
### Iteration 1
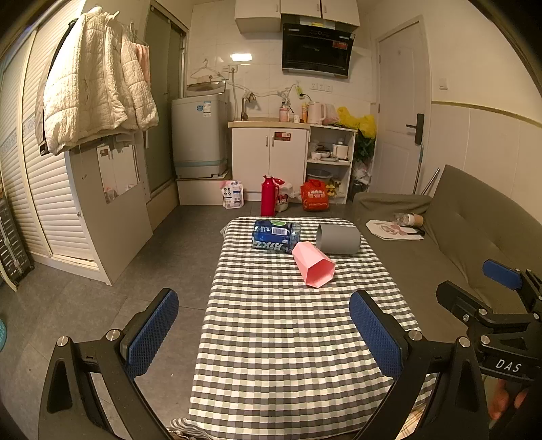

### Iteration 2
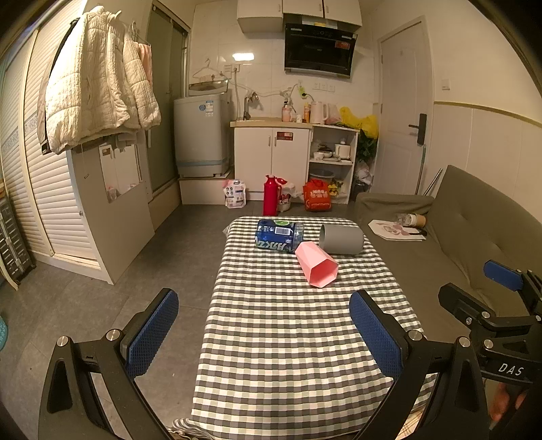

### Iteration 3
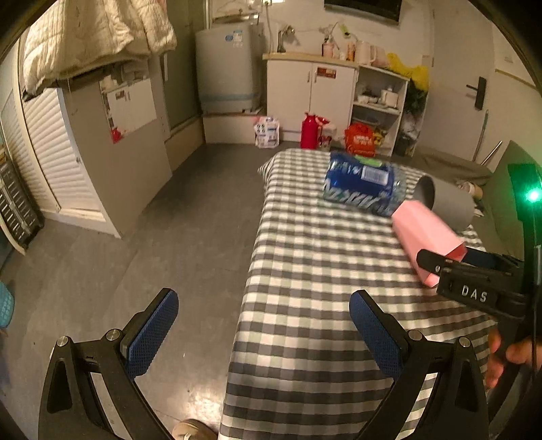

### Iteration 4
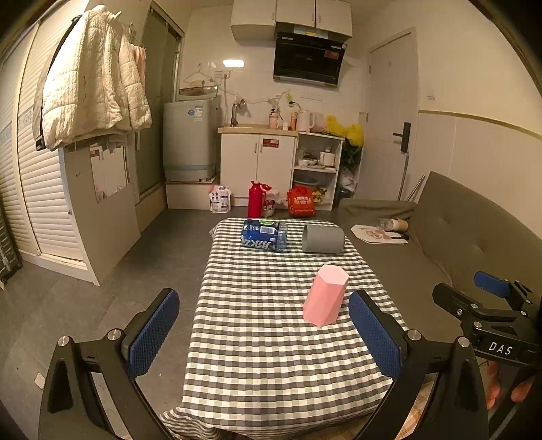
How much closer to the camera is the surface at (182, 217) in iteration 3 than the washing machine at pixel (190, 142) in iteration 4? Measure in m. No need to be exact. 0.67m.
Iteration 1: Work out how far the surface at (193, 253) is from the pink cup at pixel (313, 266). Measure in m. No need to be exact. ~1.09m.
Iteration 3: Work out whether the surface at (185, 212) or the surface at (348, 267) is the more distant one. The surface at (185, 212).
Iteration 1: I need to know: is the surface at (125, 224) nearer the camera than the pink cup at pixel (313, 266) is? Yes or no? No.
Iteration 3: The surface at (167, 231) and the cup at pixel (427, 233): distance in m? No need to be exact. ~1.02m.
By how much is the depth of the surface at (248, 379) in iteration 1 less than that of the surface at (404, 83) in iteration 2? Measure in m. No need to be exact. 0.93m.
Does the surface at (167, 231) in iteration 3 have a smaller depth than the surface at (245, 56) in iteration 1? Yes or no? Yes.
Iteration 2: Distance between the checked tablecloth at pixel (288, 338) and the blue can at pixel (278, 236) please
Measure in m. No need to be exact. ~0.24m.
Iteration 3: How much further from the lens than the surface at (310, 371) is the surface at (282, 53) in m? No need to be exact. ~1.04m.
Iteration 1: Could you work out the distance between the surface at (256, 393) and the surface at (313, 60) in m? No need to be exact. ~2.45m.
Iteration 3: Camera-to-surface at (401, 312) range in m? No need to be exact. ~0.16m.
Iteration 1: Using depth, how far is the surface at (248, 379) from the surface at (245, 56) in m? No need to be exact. ~2.56m.
